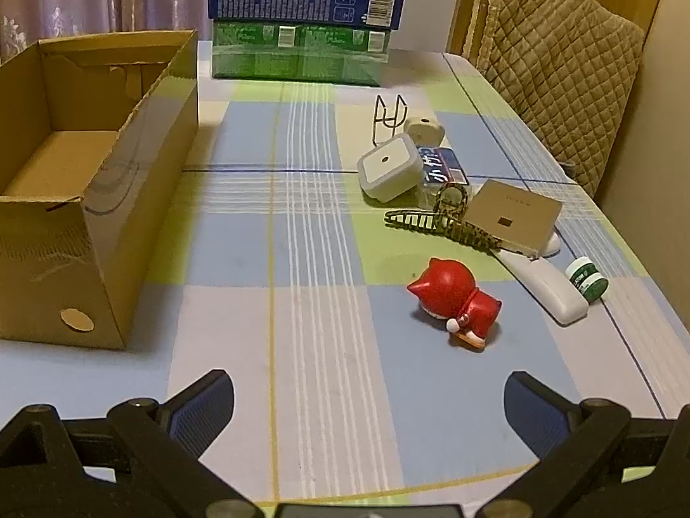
### Relative to the cardboard box at pixel [19, 214], is the red cat figurine farther from or closer to the camera?
farther

### Right or left: which way would the cardboard box at pixel [19, 214] need to move to be horizontally centred in the frame?
right

### Would the red cat figurine be too wide for fingers opened to 84 millimetres? Return a boolean.
False

### Which is it in the photo: is the cardboard box at pixel [19, 214] to the left or to the right of the red cat figurine?
left

